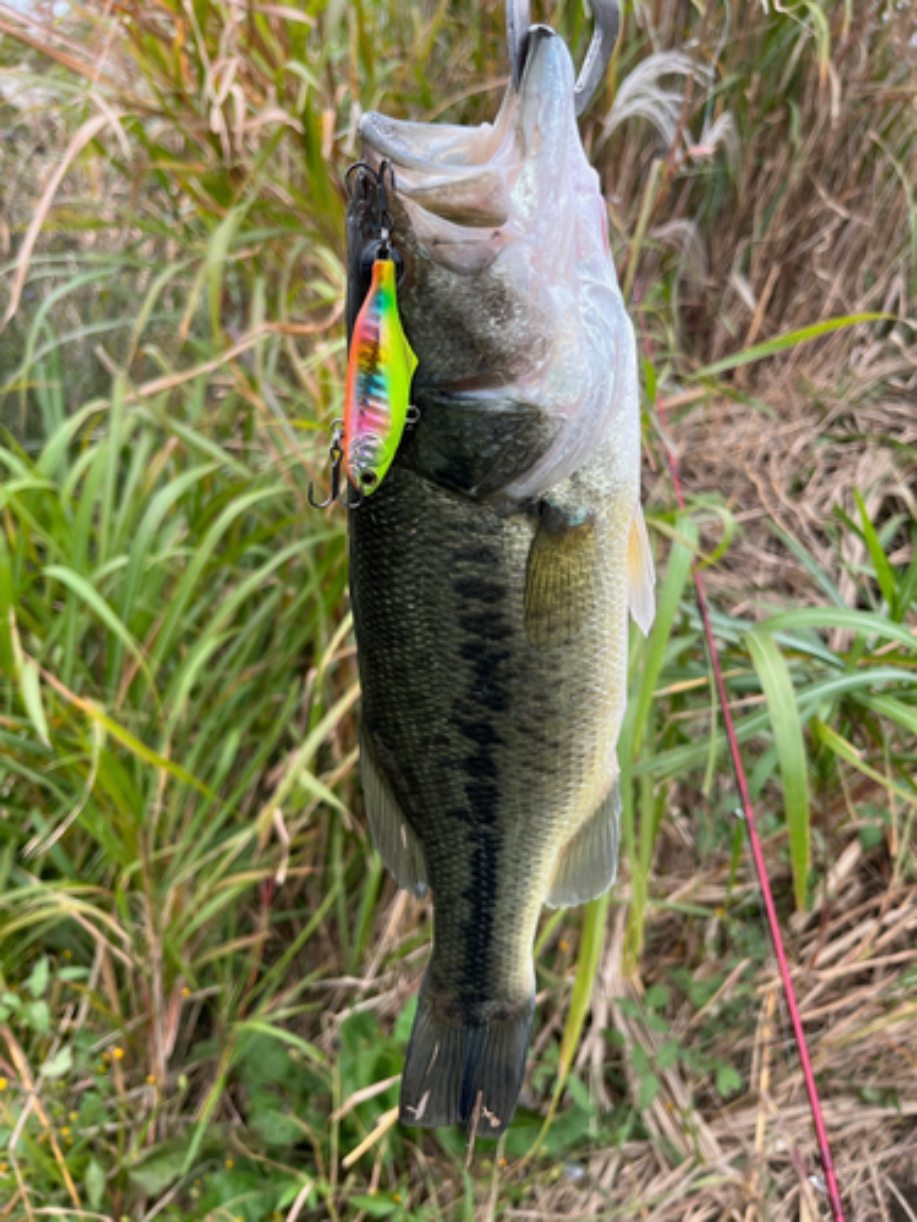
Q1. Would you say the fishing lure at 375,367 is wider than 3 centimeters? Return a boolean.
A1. False

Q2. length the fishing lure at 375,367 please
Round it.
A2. Around 11 centimeters, longest side.

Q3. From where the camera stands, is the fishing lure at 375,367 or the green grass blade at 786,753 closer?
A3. Going with the fishing lure.

